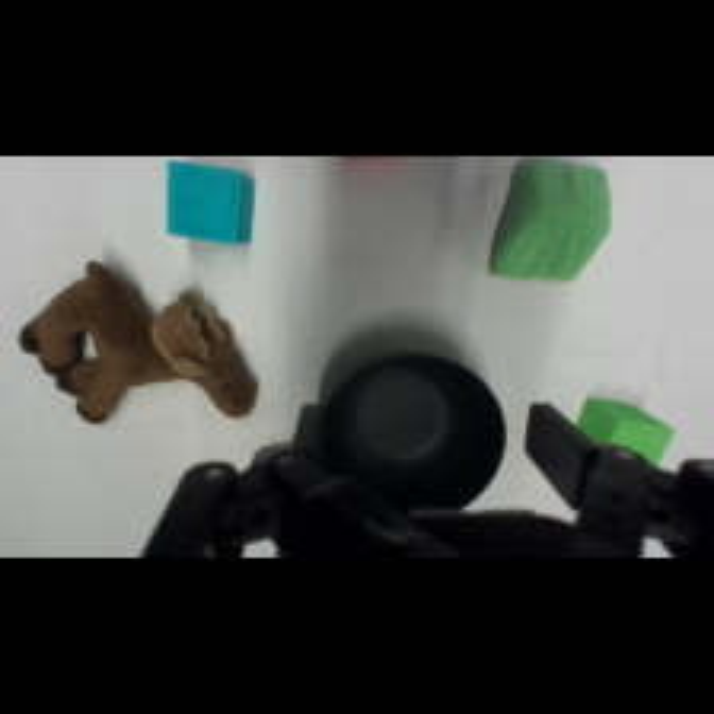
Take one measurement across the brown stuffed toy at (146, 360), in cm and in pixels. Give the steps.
Real size ≈ 16.6 cm
Edge pixels: (87, 417), (207, 303)
Size in pixels = √((207 - 87)² + (417 - 303)²) = 166 px
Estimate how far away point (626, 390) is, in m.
0.410
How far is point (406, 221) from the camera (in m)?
0.358
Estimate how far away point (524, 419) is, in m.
0.418
